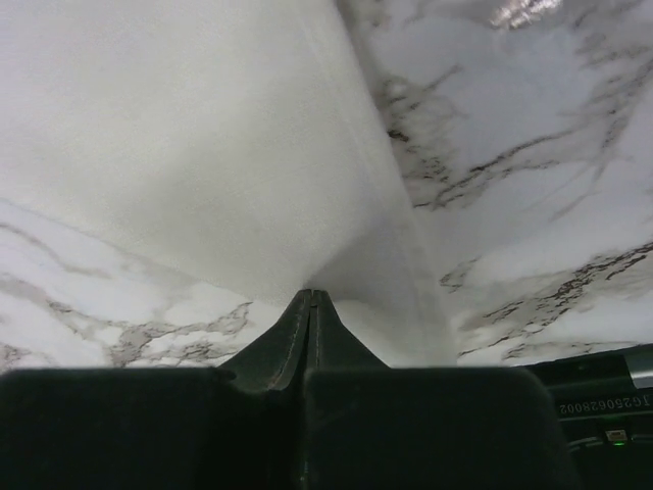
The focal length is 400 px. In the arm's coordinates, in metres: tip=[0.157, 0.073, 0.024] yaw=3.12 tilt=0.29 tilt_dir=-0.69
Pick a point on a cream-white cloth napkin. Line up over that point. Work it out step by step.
Cream-white cloth napkin: at (205, 135)
Where the gripper would land: (319, 280)
Offset right in the image ~ -0.034 m
Offset up in the image ~ 0.059 m
Image right, in the arm's axes = (cos(yaw), sin(yaw)) = (cos(3.12), sin(3.12)) = (-1.000, 0.022)
Image up, in the arm's axes = (-sin(yaw), cos(yaw)) = (-0.022, -1.000)
Move = offset right * image right + offset up * image up = -0.034 * (-1.000, 0.022) + 0.059 * (-0.022, -1.000) = (0.033, -0.060) m
New position = tip + move = (0.157, 0.073) + (0.033, -0.060) = (0.190, 0.013) m
Length of the move = sqrt(0.033**2 + (-0.060)**2) = 0.068 m
Lined up to begin with (within 0.02 m)? 0.068 >= 0.02, so no
